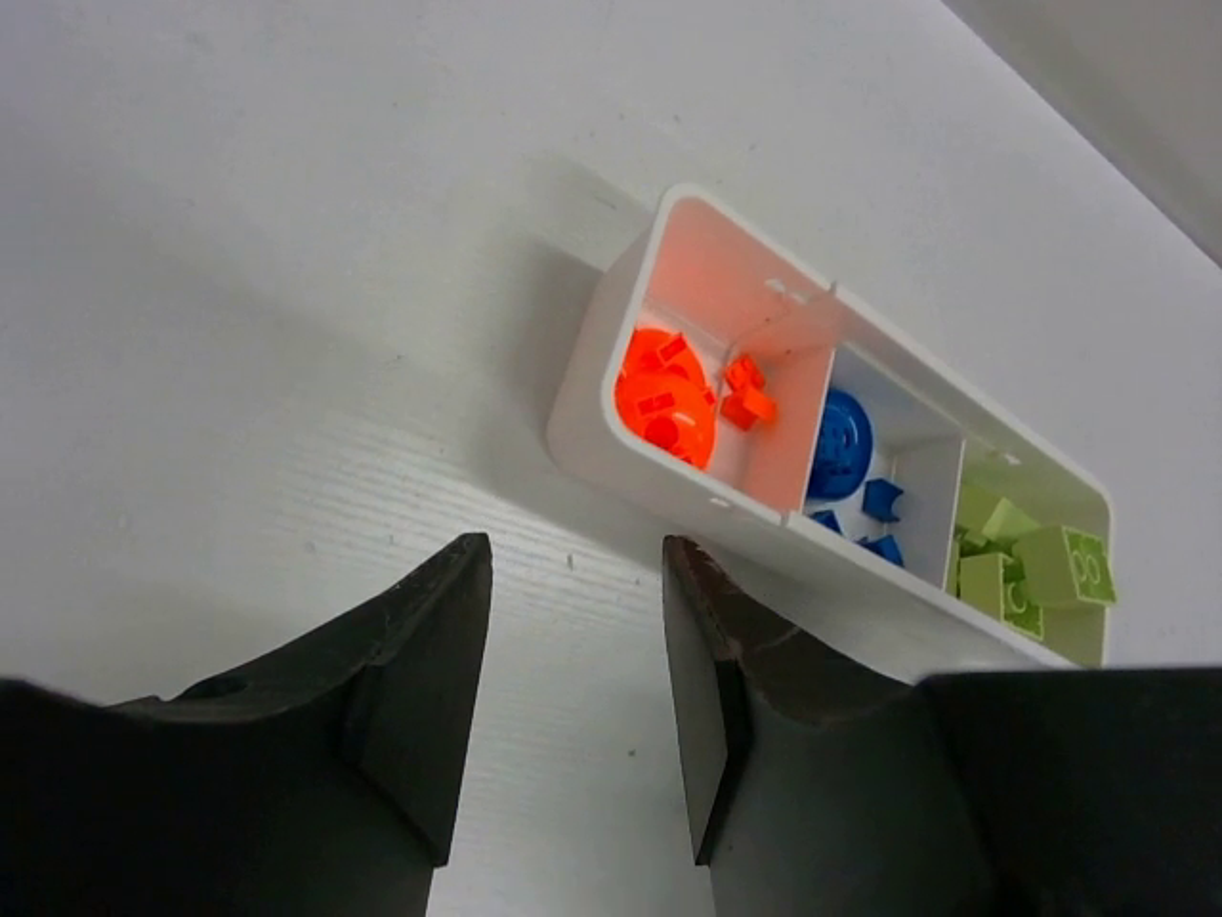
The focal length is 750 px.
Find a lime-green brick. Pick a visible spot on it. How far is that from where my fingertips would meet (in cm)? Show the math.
Where the fingertips would meet: pixel (586, 550), depth: about 14.9 cm
Lime-green brick: pixel (1066, 572), depth: about 31.1 cm
Ahead = object depth - fingertip depth = 31.1 - 14.9 = 16.2 cm
Right of the fingertips: about 19.5 cm
Down from the fingertips: about 2.7 cm
Total distance = sqrt(ahead^2 + right^2 + down^2) = sqrt(16.2^2 + 19.5^2 + 2.7^2) = 25.5 cm
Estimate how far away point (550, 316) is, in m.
0.284
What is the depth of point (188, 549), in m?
0.210
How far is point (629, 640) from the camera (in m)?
0.279
